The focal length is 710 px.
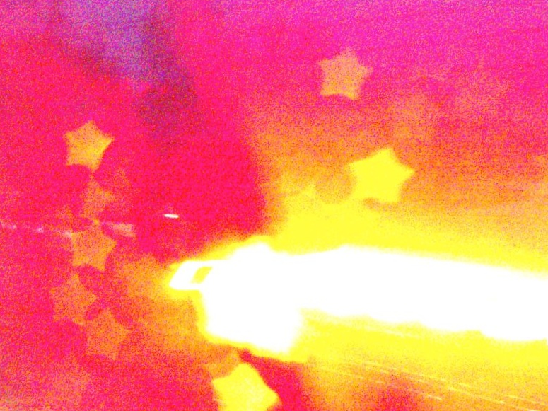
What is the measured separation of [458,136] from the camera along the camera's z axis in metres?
2.39

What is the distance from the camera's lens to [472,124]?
242 cm

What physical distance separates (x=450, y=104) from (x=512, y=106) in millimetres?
186

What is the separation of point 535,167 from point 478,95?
1.08 ft

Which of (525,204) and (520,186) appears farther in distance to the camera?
(520,186)

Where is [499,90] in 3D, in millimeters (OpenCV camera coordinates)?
(702, -365, 2416)

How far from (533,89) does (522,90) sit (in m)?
0.04

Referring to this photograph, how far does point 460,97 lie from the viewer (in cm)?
247

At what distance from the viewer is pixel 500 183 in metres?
2.42

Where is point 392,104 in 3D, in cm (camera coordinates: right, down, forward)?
(41, -35, 263)

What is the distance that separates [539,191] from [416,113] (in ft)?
1.57

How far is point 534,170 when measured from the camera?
2341 millimetres

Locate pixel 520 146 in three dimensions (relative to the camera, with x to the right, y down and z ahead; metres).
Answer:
(0.71, -0.18, 2.28)

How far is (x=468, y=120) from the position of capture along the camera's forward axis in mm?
2412

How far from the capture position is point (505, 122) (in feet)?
7.82

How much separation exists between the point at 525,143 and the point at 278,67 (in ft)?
2.65

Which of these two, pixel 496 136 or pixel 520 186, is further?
pixel 520 186

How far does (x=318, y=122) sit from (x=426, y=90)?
802 millimetres

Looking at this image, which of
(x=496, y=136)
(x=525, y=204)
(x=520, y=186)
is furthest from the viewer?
(x=520, y=186)

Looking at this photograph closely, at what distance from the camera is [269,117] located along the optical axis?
2992 millimetres

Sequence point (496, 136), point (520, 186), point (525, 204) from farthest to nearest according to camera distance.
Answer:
point (520, 186)
point (496, 136)
point (525, 204)

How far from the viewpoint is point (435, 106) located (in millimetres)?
2547
